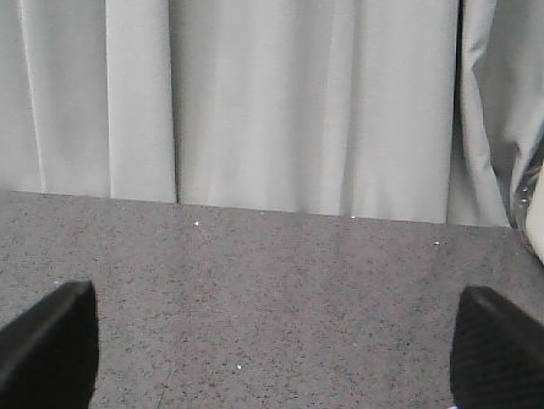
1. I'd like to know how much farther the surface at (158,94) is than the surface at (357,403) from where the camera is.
Seen from the camera, the surface at (158,94) lies further off than the surface at (357,403) by about 22.4 cm.
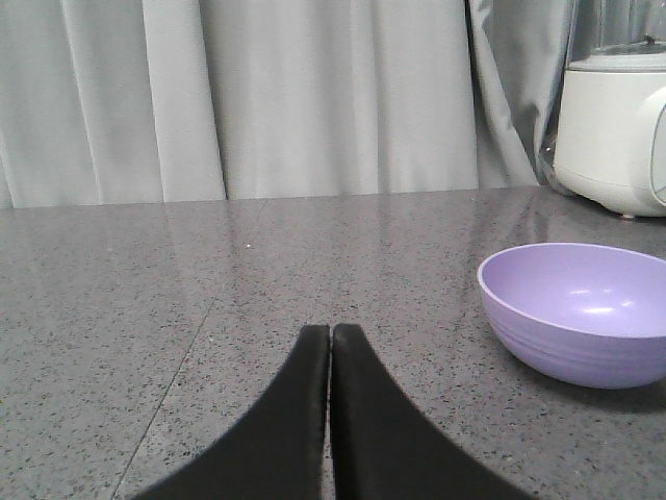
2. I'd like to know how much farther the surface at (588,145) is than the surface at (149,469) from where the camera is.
Seen from the camera, the surface at (588,145) lies further off than the surface at (149,469) by about 33.4 cm.
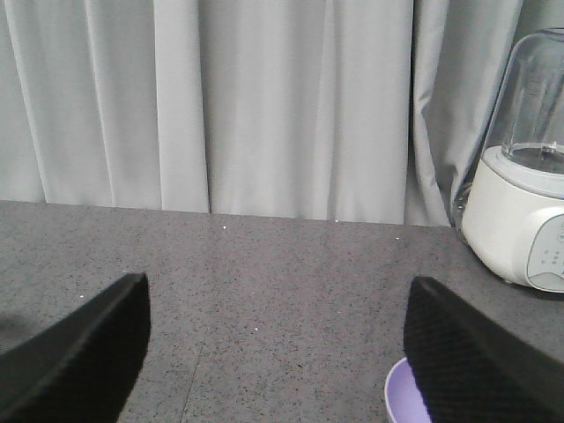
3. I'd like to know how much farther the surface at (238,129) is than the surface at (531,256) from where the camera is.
Seen from the camera, the surface at (238,129) lies further off than the surface at (531,256) by about 18.9 cm.
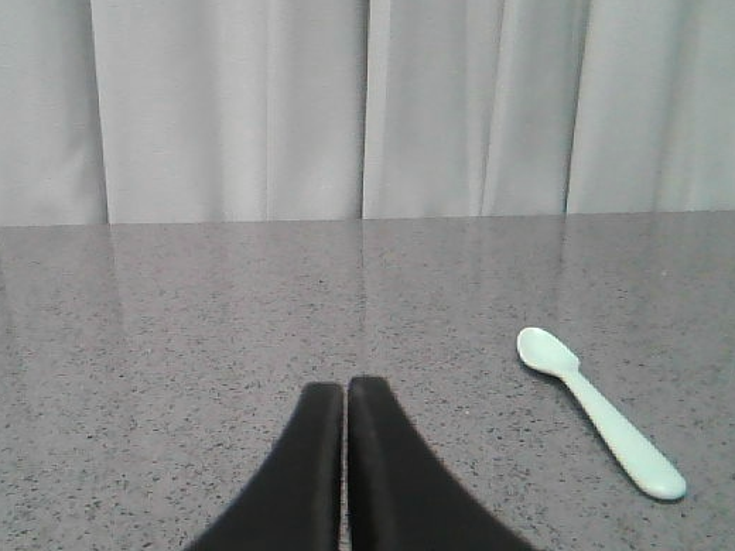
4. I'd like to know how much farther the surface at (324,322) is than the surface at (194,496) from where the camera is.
Seen from the camera, the surface at (324,322) lies further off than the surface at (194,496) by about 17.9 cm.
